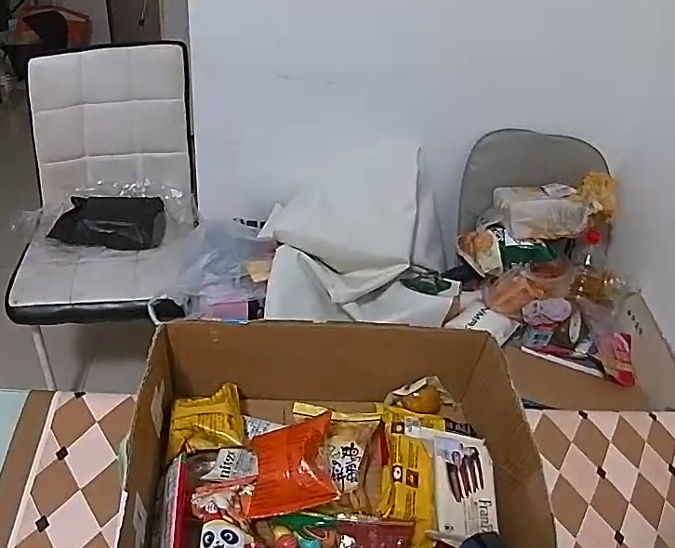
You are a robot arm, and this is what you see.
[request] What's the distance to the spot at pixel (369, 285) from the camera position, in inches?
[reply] approximately 44.5 in
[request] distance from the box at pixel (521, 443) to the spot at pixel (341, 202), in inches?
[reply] approximately 30.1 in
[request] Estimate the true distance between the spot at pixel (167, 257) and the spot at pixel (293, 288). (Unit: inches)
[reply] approximately 11.5 in
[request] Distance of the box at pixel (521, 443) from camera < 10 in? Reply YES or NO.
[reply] NO
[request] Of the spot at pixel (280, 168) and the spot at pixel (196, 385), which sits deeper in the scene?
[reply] the spot at pixel (280, 168)
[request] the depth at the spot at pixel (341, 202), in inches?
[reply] approximately 45.9 in
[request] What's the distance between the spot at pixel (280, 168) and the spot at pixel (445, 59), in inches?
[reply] approximately 16.2 in
